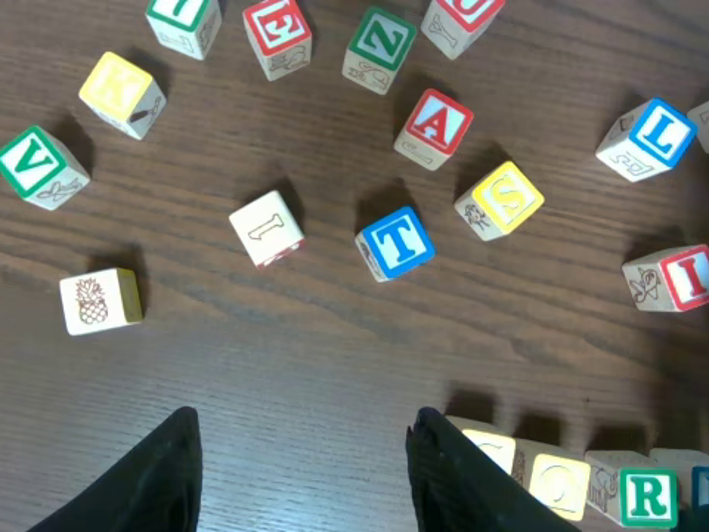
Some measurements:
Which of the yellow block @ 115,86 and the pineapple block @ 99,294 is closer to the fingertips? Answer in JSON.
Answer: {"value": "pineapple block"}
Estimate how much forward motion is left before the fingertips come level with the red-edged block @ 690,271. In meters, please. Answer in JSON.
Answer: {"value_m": 0.159}
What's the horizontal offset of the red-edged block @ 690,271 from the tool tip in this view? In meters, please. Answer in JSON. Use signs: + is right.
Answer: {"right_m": 0.210}
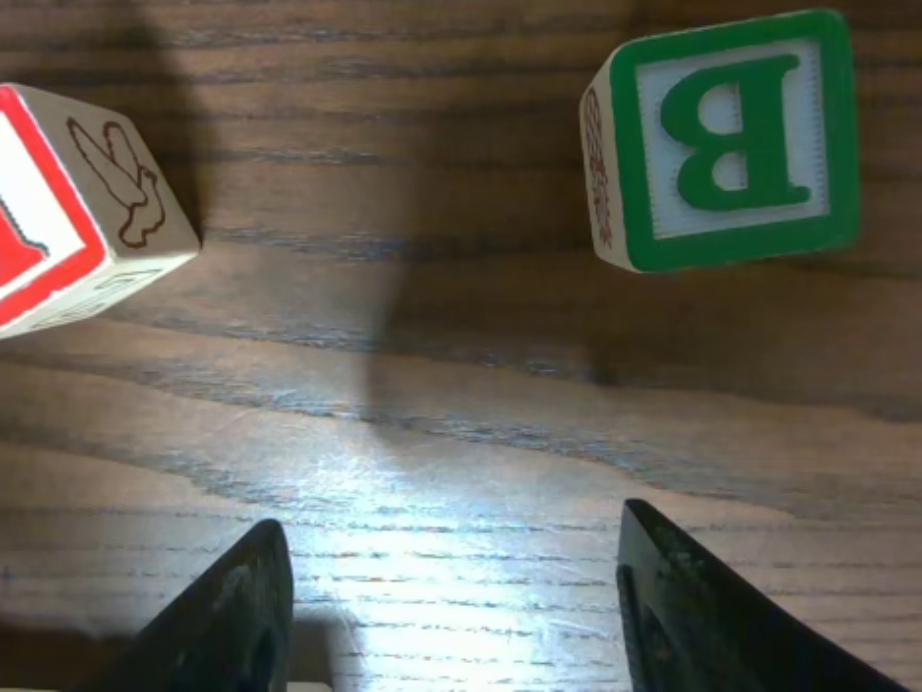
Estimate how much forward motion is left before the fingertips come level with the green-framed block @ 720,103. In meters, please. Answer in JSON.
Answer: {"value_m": 0.016}
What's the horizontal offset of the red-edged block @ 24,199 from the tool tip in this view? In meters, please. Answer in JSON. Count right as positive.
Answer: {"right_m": -0.060}
